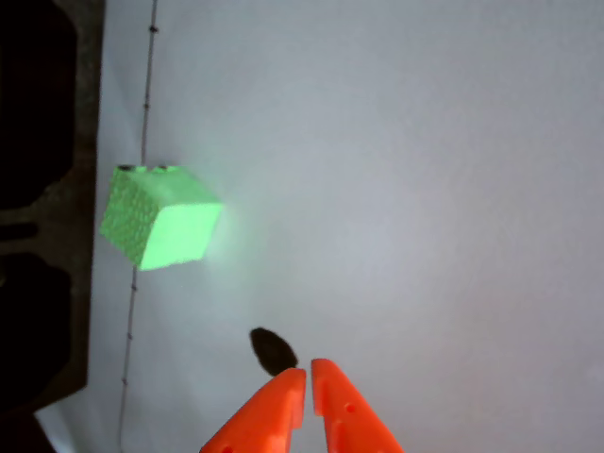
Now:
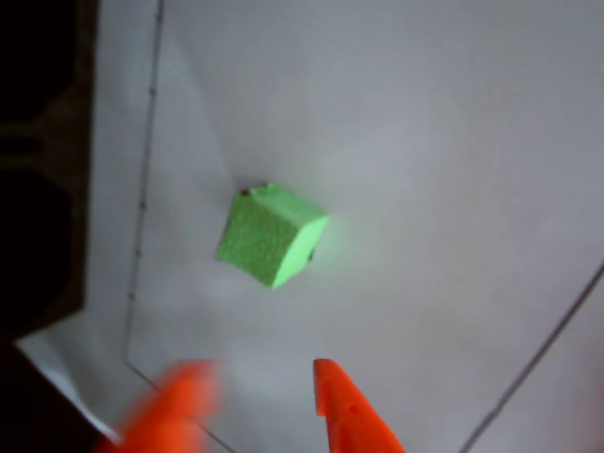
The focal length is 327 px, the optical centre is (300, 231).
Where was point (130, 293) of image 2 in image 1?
[123, 377]
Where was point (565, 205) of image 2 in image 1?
out of view
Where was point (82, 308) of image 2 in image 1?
[85, 385]
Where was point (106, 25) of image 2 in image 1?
[105, 109]
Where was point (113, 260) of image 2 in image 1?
[110, 340]
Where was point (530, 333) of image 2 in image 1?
out of view
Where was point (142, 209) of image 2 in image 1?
[134, 292]
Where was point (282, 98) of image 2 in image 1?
[262, 186]
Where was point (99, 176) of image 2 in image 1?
[99, 255]
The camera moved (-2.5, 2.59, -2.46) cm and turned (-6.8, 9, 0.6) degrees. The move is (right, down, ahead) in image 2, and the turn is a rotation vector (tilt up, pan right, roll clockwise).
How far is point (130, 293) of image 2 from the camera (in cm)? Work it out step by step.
Match in image 1: (123, 377)
Lens distortion: small
With the camera's turn undone = (123, 377) rotated by (6.8, -9, -0.6) degrees = (62, 347)
Parallax in x = 62 - 130 = -68 px
Pixels from centre = 62 - 300 = -238 px
Depth = (focal length × move right - pixels from centre × move ahead) / parallax = (327 × (-2.5) - (-238) × (-2.46)) / (-68) = (-817.5 - 585.48) / (-68) = -1402.98 / (-68) = 20.6 cm
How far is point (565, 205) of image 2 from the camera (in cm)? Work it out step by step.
Match in image 1: out of view, so can't triangulate
Estimated depth ≈ 10.9 cm
